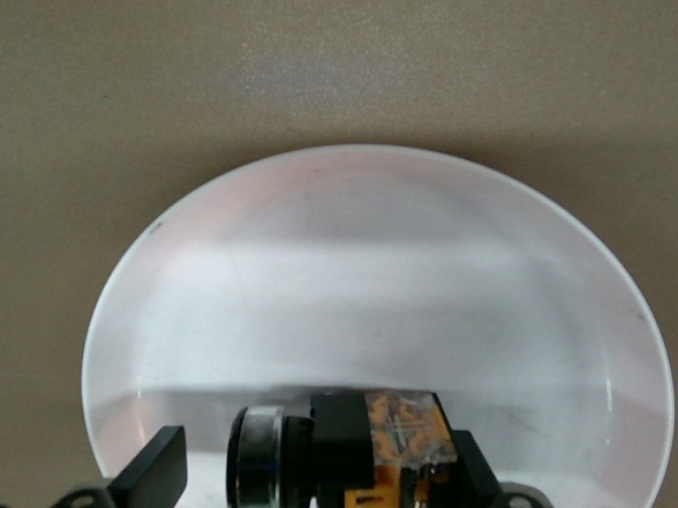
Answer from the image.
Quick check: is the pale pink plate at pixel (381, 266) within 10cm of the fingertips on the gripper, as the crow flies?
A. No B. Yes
B
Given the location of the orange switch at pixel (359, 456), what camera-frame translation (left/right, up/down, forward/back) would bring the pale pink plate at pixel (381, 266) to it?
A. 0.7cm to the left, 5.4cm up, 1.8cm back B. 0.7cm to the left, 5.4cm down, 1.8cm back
B
